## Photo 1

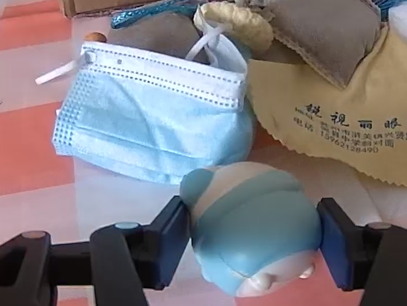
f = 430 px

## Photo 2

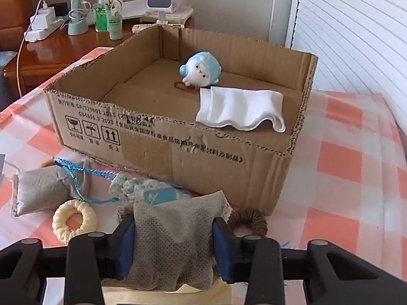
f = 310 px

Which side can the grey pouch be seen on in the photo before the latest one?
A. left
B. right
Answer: B
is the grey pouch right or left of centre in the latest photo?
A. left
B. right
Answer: A
